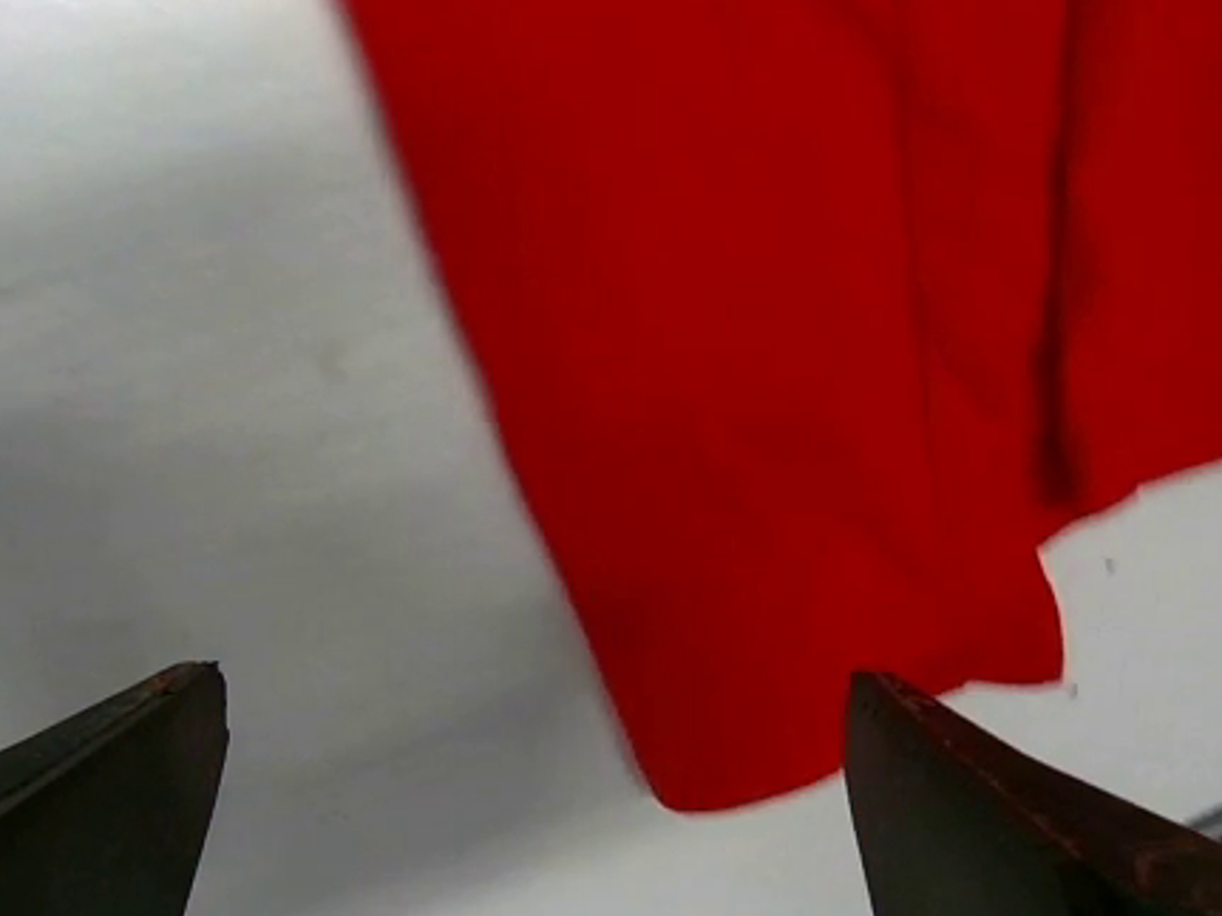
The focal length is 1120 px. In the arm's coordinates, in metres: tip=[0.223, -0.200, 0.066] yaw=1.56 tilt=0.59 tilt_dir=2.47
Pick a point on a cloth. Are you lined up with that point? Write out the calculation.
Cloth: pixel (883, 219)
Where the gripper would land: (421, 542)
Error right in the picture ≈ 0.084 m
Error up in the picture ≈ 0.052 m
Picture right, in the arm's axes = (cos(yaw), sin(yaw)) = (cos(1.56), sin(1.56)) = (0.011, 1.000)
Picture up, in the arm's axes = (-sin(yaw), cos(yaw)) = (-1.000, 0.011)
Move = error right × picture right + error up × picture up = 0.084 × (0.011, 1.000) + 0.052 × (-1.000, 0.011) = (-0.051, 0.085) m
Goal = tip + move = (0.223, -0.200) + (-0.051, 0.085) = (0.172, -0.115) m
Distance to move = √((-0.051)² + 0.085²) = 0.099 m
Lined up (within 0.02 m)? 0.099 ≥ 0.02, so no
